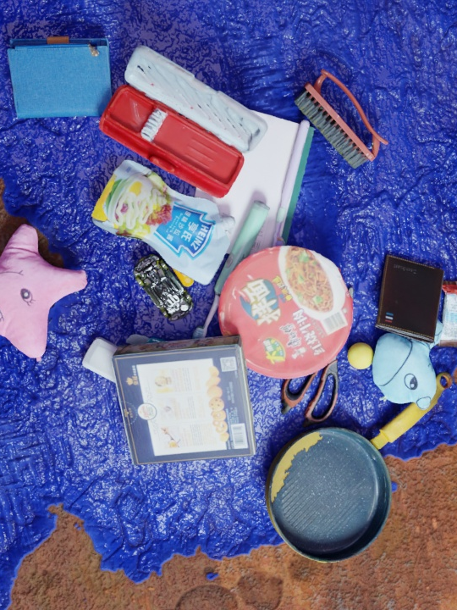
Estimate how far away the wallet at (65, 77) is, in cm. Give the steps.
Endpoints: (10, 77), (110, 77)
True span ≈ 13.6 cm
Apparent span = 110 - 10 = 100 px
Focal length ≈ 780 px
Distance from the camera = focal length × true span / apparent span = 780 × 13.6 / 100 = 106.1 cm
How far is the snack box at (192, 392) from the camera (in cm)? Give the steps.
Endpoints: (119, 405), (249, 393)
True span ≈ 18.6 cm
Apparent span = √((249 - 119)² + (405 - 393)²) = 131 px
Distance from the camera = focal length × true span / apparent span = 780 × 18.6 / 131 = 110.7 cm
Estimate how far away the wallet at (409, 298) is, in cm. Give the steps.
Endpoints: (414, 261), (404, 336)
True span ≈ 11.3 cm
Apparent span = √((414 - 404)² + (336 - 261)²) = 76 px
Distance from the camera = focal length × true span / apparent span = 780 × 11.3 / 76 = 116.0 cm
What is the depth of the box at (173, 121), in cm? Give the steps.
Endpoints: (118, 88), (242, 165)
True span ≈ 20.0 cm
Apparent span = √((242 - 118)² + (165 - 88)²) = 146 px
Distance from the camera = focal length × true span / apparent span = 780 × 20.0 / 146 = 106.8 cm
